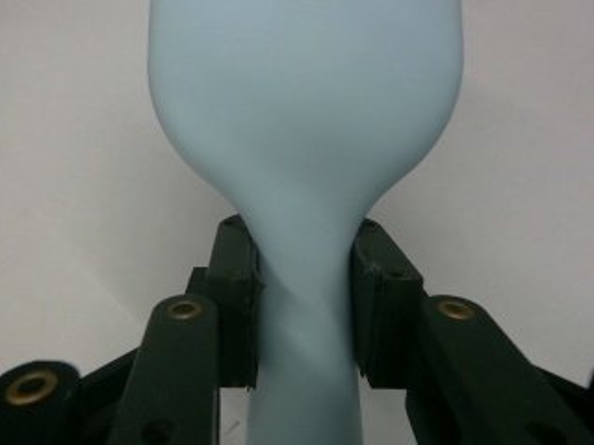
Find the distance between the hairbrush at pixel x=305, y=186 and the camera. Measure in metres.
Around 0.079 metres.

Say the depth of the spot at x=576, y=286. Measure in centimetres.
Around 16.1 centimetres.

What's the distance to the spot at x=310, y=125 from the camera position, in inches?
Around 2.9 inches.

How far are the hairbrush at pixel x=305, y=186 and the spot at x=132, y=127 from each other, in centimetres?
Around 13.9 centimetres.

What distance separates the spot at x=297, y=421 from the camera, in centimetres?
Around 8.3 centimetres.

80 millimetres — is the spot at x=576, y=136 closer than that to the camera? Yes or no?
No.

